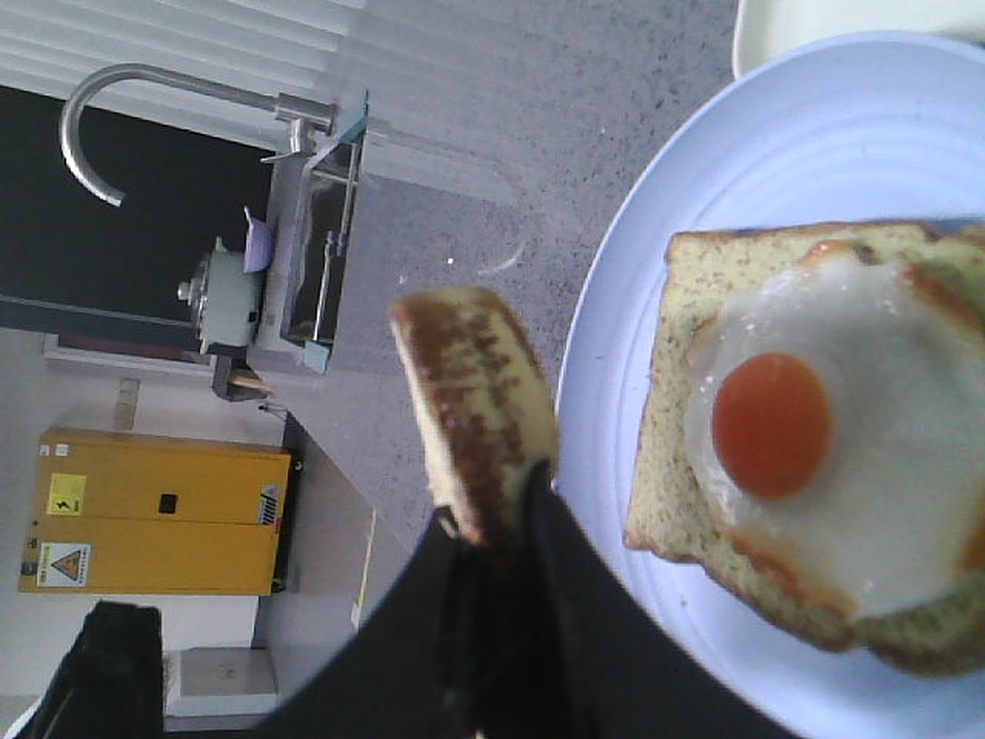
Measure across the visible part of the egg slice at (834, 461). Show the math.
Real span ≈ 7.6 cm
Edges: (834, 244), (834, 610)
Apparent span = 610 − 244 = 366 px
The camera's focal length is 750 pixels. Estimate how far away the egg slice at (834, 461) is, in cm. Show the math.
Distance from the camera = focal length × real span / apparent span = 750 × 7.6 / 366 = 15.6 cm
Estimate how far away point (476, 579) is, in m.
0.095
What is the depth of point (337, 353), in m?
0.893
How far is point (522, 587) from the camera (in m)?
0.097
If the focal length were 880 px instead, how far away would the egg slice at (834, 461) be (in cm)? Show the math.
Distance from the camera = focal length × real span / apparent span = 880 × 7.6 / 366 = 18.3 cm
